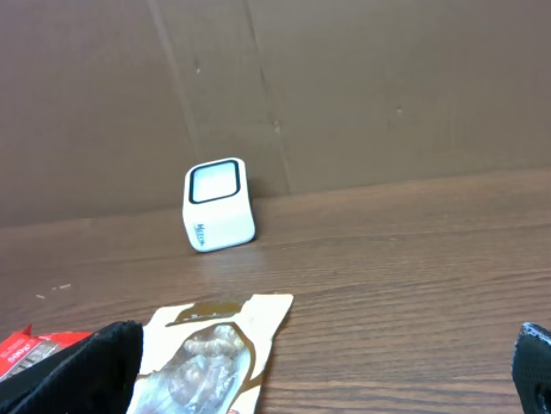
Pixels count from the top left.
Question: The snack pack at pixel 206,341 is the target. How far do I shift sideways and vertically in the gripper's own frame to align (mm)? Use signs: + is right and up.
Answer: (-104, -179)

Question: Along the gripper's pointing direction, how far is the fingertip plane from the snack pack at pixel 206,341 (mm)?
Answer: 183

